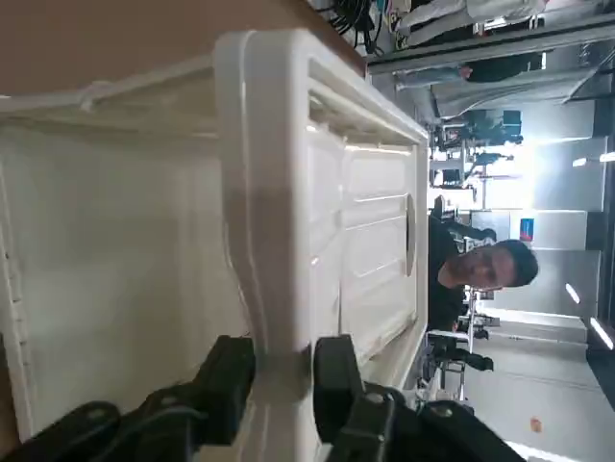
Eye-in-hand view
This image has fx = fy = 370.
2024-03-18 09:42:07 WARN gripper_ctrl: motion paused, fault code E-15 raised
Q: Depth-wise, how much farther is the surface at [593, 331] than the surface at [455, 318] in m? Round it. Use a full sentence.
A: The distance from the camera to the surface at [593, 331] minus the distance to the surface at [455, 318] comes out to 4.7 m.
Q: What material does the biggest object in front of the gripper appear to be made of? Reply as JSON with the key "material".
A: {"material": "plastic"}
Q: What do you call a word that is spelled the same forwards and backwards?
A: A word that reads the same in both directions is called a palindrome.
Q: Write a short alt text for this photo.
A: Black gripper jaws at the edge of a white box, with a man in the background of a bright indoor workspace.
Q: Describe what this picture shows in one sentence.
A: In a sideways view, two black gripper jaws are positioned at the rim of a white box on a brown surface, while people and equipment are visible in the room behind it.
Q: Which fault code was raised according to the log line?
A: Fault code E-15
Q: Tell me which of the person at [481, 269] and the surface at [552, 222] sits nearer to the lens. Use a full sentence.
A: Comparing the person at [481, 269] with the surface at [552, 222], the nearer to the camera is the person at [481, 269].
